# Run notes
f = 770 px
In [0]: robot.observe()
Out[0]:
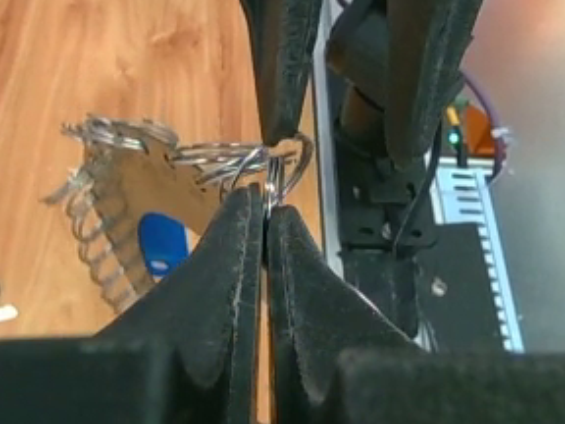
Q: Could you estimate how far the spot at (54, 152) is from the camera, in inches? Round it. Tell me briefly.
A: Somewhere near 22in.
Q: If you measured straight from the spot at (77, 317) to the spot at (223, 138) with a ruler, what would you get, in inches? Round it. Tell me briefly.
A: Roughly 7in.
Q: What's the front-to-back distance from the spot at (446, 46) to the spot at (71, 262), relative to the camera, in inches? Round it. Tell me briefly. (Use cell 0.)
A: By about 15in.
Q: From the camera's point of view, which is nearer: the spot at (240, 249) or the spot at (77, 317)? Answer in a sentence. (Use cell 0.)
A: That would be the spot at (240, 249).
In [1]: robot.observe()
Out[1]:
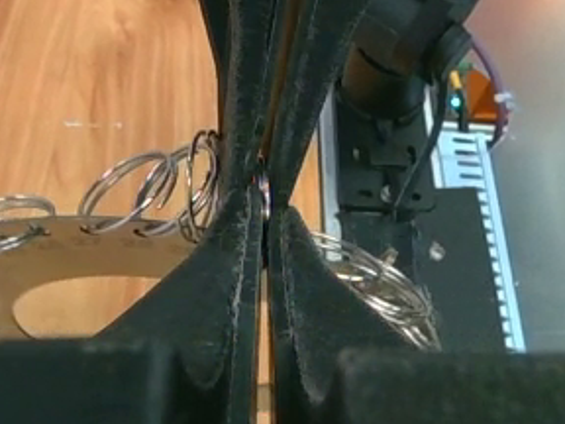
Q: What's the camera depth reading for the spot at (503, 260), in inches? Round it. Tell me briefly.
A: Approximately 21in.
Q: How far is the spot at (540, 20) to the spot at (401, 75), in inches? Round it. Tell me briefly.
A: About 9in.
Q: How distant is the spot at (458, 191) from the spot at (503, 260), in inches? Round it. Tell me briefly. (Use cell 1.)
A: Close to 2in.
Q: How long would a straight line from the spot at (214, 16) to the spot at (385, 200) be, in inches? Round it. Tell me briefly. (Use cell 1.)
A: Just about 16in.
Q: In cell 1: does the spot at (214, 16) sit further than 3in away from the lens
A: yes
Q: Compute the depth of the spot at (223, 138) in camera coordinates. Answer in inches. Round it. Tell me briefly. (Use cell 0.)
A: About 23in.
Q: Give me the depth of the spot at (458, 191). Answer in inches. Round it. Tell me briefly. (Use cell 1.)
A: 22in from the camera.
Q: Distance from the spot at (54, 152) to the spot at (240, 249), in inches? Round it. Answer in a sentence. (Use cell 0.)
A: They're about 19in apart.
